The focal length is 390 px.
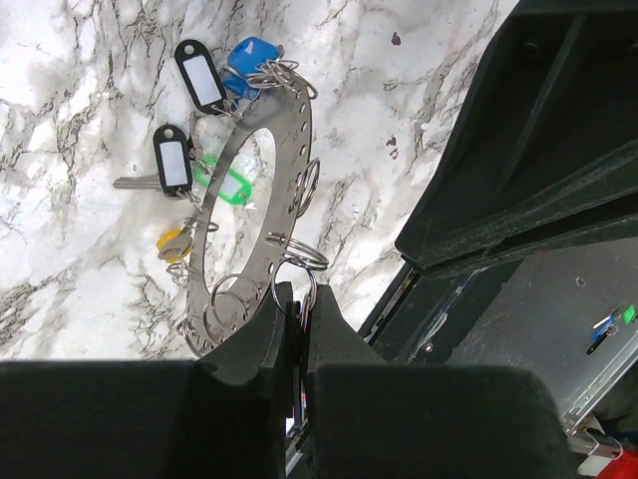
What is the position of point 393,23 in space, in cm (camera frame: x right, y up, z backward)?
(5.4, 16.7, -29.2)

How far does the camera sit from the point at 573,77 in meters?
0.10

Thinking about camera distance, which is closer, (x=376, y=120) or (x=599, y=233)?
(x=599, y=233)

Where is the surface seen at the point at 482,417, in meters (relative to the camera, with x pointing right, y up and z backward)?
(0.013, -0.014, -0.031)

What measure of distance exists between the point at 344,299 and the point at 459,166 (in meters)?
0.29

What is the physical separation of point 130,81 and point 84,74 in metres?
0.03

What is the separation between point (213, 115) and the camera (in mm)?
277

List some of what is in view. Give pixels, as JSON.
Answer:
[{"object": "keyring", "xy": [299, 130]}]

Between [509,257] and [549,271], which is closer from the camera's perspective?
[509,257]

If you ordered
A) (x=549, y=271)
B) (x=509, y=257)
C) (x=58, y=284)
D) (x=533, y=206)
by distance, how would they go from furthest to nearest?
(x=549, y=271)
(x=58, y=284)
(x=509, y=257)
(x=533, y=206)

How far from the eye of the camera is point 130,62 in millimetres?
245

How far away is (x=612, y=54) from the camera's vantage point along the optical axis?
0.321 ft

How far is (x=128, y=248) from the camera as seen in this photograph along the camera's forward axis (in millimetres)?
298

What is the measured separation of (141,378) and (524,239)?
112 millimetres

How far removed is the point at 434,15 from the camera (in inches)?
11.85

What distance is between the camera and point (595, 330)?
0.61 metres

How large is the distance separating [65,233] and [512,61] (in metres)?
0.29

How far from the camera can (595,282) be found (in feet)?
1.81
